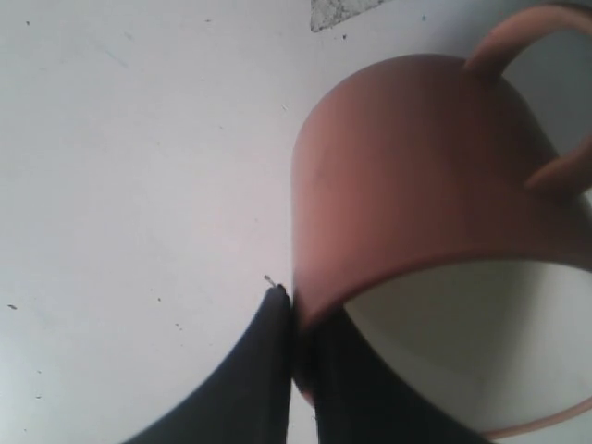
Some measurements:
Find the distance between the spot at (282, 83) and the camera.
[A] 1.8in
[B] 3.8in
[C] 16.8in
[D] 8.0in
[D]
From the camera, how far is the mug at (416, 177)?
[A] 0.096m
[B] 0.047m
[A]
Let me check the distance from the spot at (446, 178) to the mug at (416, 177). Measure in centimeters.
0.6cm
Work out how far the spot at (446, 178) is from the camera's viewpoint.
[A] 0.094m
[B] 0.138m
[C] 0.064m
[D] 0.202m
[A]
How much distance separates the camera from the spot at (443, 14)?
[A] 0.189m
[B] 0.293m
[A]
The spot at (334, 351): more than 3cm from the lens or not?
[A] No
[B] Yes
[B]
